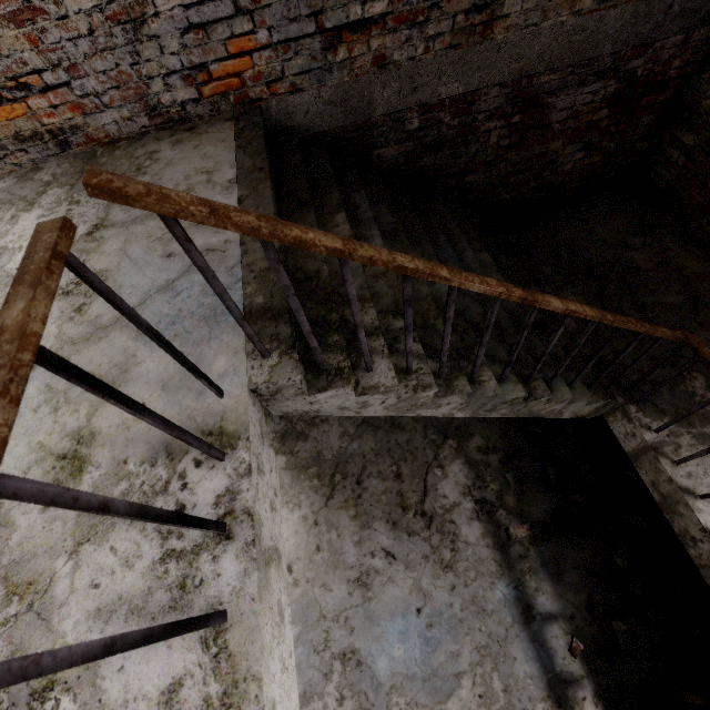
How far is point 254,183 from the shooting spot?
2.17 meters

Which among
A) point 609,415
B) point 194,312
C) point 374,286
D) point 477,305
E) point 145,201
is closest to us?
point 145,201

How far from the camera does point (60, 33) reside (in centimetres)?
217

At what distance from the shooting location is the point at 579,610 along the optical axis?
362 centimetres

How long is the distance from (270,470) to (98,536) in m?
0.61

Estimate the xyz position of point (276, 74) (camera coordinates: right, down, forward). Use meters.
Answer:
(-0.57, -2.03, 2.57)

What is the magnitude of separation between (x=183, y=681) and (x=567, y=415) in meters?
2.84

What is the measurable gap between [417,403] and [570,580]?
11.1ft

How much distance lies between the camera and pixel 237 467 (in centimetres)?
128

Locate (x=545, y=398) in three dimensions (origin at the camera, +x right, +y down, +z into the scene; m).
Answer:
(1.25, 0.29, 2.34)

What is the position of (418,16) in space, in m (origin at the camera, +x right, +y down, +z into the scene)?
(0.44, -2.34, 2.46)

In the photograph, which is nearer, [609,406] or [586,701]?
[609,406]

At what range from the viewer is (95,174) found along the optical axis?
79cm

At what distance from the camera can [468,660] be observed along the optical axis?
11.7 ft

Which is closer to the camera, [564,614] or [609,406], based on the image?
[609,406]

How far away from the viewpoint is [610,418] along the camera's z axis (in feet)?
9.95

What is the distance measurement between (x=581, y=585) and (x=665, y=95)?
4.87 meters

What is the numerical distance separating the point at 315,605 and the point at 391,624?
85cm

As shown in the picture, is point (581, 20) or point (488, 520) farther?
point (488, 520)

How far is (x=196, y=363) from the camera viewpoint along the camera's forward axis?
154 cm

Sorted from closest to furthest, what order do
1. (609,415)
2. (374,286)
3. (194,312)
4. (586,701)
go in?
(194,312) → (374,286) → (609,415) → (586,701)

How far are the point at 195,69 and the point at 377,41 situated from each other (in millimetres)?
1288

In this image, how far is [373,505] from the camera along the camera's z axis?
441 centimetres
